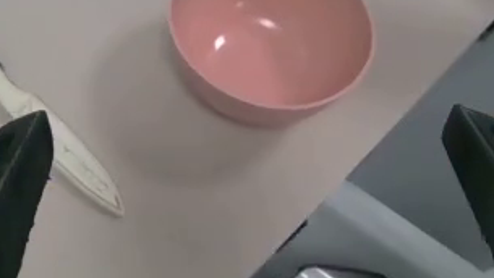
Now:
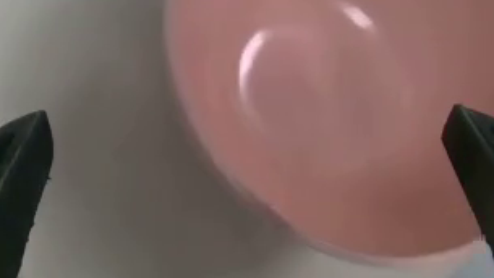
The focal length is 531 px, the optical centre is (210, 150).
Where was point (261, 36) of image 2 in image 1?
[221, 38]
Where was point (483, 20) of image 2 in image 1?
[326, 7]
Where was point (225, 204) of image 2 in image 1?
[216, 127]
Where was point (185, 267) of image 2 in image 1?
[198, 159]
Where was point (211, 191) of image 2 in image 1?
[207, 122]
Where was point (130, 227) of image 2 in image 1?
[166, 142]
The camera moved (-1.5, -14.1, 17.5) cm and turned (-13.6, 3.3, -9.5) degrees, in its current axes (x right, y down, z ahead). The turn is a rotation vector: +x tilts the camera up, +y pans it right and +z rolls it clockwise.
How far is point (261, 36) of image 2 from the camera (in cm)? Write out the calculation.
In image 1: (221, 38)
Lens distortion: small
Corrected for the turn = (221, 38) rotated by (13.6, -3.3, 9.5) degrees = (221, -102)
Shift in y = -102 - 36 = -138 px
Pixels from centre = -102 - 150 = -252 px
Depth = (focal length * move down - pixels from centre * move ahead) / shift = (531 * (-14.1) - (-252) * 17.5) / (-138) = (-7487.1 - (-4410)) / (-138) = -3077.1 / (-138) = 22.3 cm
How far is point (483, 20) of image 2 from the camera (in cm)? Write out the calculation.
In image 1: (326, 7)
Lens distortion: small
Corrected for the turn = (326, 7) rotated by (13.6, -3.3, 9.5) degrees = (338, -115)
Shift in x = 338 - 483 = -145 px
Pixels from centre = 338 - 210 = 128 px
Depth = (focal length * move right - pixels from centre * move ahead) / shift = (531 * (-1.5) - 128 * 17.5) / (-145) = (-796.5 - 2240) / (-145) = -3036.5 / (-145) = 20.9 cm
